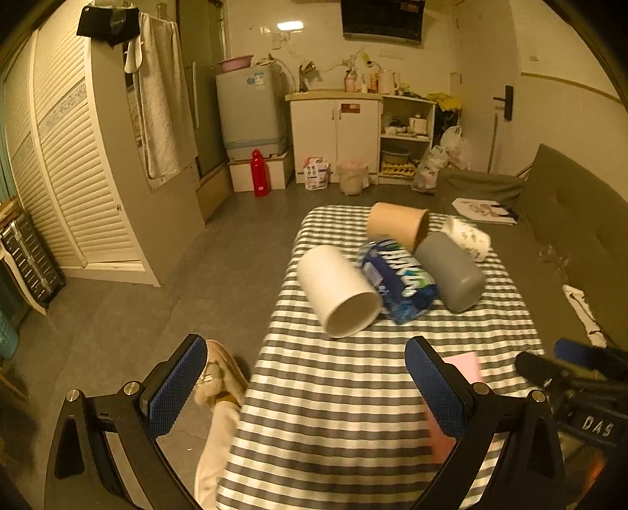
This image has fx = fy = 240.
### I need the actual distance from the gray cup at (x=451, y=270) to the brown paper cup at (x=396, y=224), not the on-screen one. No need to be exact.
about 11 cm

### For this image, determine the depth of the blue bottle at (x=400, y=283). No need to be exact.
about 25 cm

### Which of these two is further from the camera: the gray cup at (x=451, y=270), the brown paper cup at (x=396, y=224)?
the brown paper cup

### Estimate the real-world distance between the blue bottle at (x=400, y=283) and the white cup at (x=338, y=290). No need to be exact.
about 7 cm

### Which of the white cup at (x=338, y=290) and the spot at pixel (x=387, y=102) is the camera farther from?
the spot at pixel (x=387, y=102)

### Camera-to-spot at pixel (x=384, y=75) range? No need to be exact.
about 143 cm

